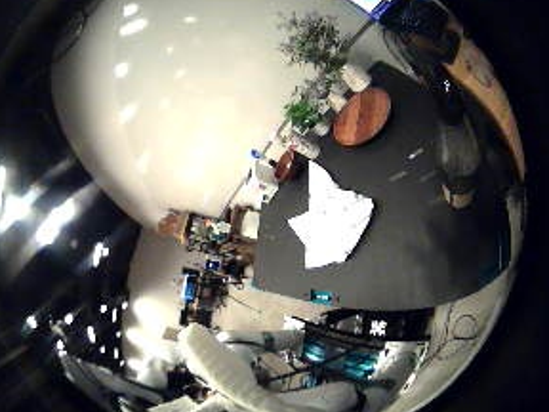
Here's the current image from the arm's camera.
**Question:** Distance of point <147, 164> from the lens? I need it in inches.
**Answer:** 51.0 in.

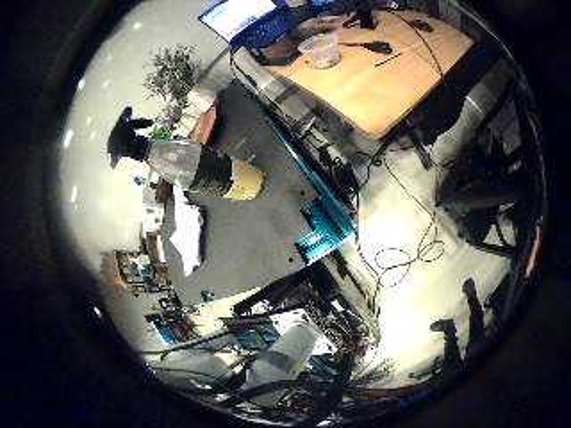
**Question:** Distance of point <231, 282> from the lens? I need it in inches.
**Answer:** 10.8 in.

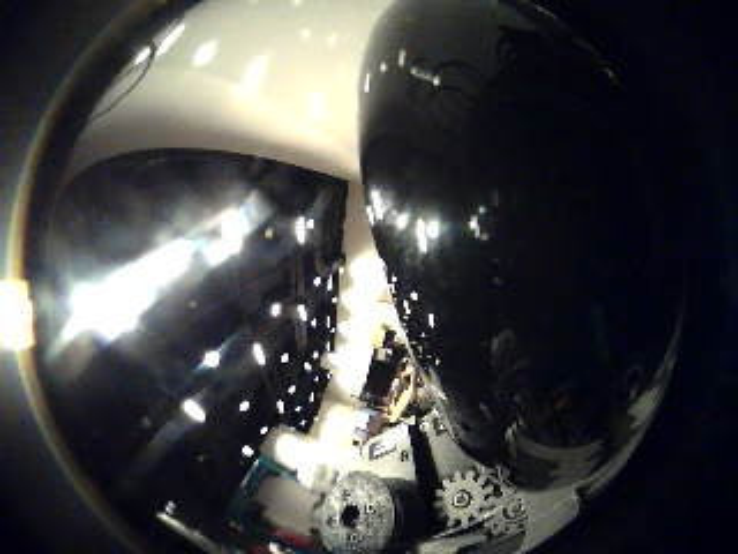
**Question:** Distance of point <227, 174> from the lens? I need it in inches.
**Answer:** 77.3 in.

